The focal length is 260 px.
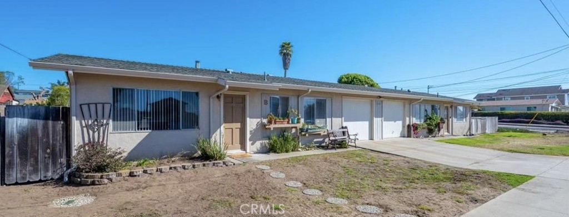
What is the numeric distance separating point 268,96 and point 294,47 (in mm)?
21634

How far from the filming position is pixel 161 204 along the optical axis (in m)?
4.39

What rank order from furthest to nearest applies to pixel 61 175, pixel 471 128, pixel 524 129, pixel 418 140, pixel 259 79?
pixel 524 129 > pixel 471 128 > pixel 418 140 > pixel 259 79 > pixel 61 175

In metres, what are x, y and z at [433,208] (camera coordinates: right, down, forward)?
(2.45, 1.65, 4.30)

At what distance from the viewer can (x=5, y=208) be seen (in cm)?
413

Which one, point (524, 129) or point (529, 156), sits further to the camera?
point (524, 129)

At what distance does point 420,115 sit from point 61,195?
16224 millimetres

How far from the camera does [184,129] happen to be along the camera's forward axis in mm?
7590

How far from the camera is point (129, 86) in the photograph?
22.0 feet

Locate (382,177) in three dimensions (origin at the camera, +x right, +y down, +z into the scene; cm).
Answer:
(241, 169, 642)

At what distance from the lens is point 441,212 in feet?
13.6

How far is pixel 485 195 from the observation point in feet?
16.7

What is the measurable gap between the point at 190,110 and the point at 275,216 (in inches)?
190

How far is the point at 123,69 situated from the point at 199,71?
286 centimetres

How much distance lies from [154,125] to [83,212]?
3.32m

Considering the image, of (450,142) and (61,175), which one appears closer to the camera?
(61,175)

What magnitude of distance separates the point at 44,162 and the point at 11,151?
1.96ft

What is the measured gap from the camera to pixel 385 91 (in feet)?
45.0

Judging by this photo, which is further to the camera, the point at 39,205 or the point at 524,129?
the point at 524,129

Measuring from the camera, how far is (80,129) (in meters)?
6.16

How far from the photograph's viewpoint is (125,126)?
670 cm

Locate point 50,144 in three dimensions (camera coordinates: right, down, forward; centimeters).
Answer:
(-523, 79, 584)

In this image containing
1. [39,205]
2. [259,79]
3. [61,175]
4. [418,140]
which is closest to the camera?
[39,205]
